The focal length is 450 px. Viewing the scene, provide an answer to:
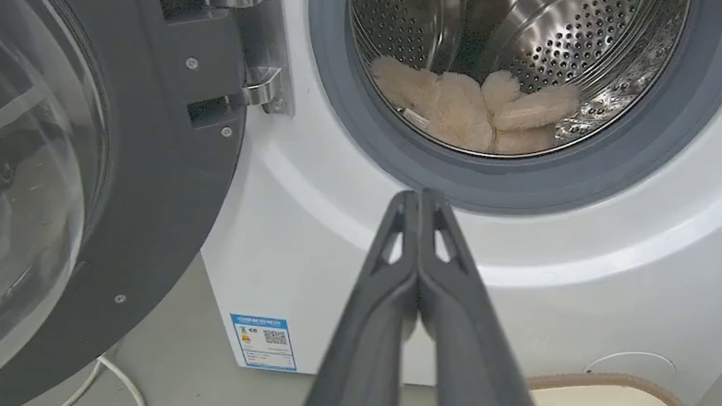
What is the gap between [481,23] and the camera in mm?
692

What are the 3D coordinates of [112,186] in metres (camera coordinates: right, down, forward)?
(-0.167, -0.011, 0.329)

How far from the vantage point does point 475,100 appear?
0.52 m

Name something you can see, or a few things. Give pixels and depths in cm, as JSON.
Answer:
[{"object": "plush laundry", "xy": [475, 109], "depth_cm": 51.1}]

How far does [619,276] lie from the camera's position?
42.2 cm

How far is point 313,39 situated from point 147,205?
17.5 cm

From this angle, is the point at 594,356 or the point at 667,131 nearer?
the point at 667,131

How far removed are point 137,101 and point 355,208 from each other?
216 millimetres

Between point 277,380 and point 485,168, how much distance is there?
1.356 ft

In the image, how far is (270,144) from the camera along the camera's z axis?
42.7 cm

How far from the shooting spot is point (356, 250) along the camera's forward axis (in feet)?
1.54

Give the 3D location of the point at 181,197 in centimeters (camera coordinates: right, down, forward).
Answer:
(-13.5, -0.4, 36.1)

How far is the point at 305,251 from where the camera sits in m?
0.48

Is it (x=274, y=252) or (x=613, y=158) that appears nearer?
(x=613, y=158)

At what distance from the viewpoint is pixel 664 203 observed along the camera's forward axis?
0.39 meters

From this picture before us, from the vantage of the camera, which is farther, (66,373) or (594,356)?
(594,356)

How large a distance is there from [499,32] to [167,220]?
570mm

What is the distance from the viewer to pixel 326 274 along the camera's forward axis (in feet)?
1.64
